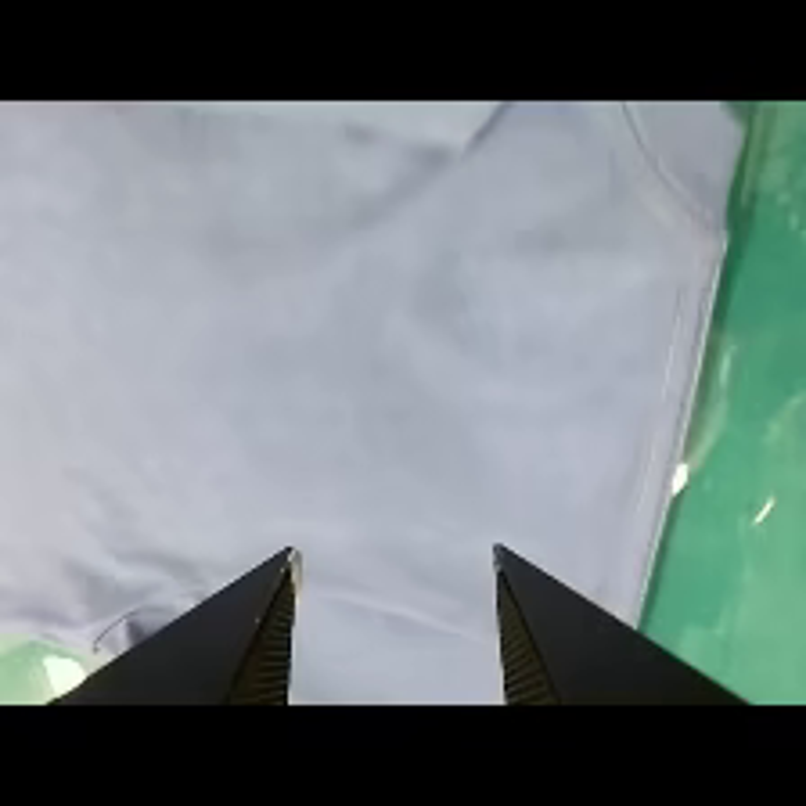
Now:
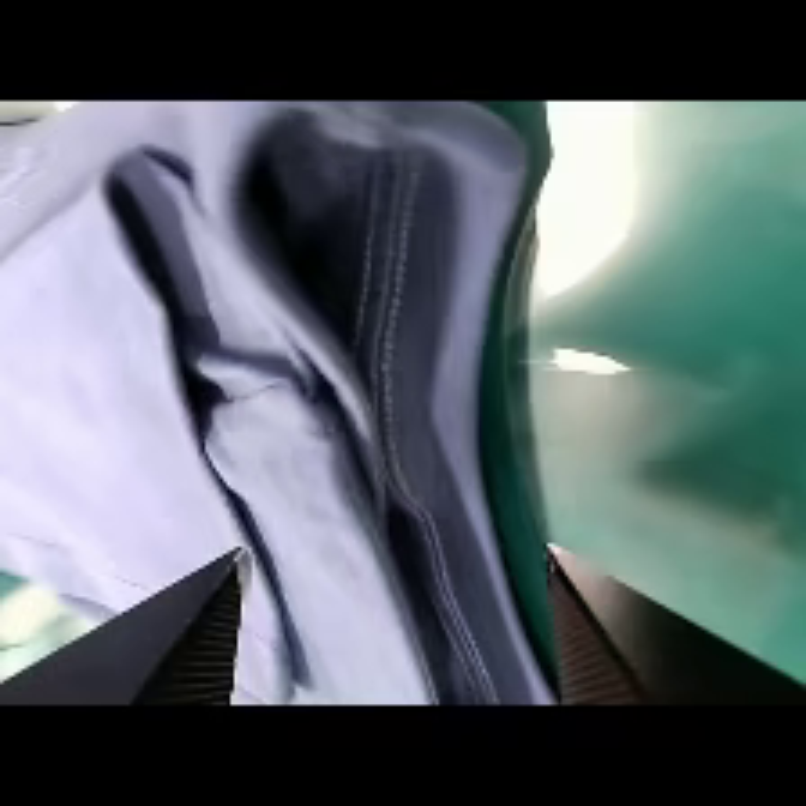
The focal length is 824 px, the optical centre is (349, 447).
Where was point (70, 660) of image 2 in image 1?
on the gripper
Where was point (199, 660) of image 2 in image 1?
on the gripper
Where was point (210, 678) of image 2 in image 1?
on the gripper
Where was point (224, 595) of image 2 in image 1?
on the gripper
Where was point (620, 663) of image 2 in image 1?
on the gripper
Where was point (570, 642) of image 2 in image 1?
on the gripper
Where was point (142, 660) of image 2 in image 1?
on the gripper
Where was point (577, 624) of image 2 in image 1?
on the gripper
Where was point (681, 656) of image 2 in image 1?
on the gripper
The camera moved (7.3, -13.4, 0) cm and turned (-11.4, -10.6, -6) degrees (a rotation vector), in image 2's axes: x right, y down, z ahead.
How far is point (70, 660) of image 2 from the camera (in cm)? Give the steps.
Match in image 1: it moves with the camera, so can't triangulate
Estimated depth ≈ 11.4 cm
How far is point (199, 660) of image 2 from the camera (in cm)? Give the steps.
Match in image 1: it moves with the camera, so can't triangulate
Estimated depth ≈ 13.7 cm
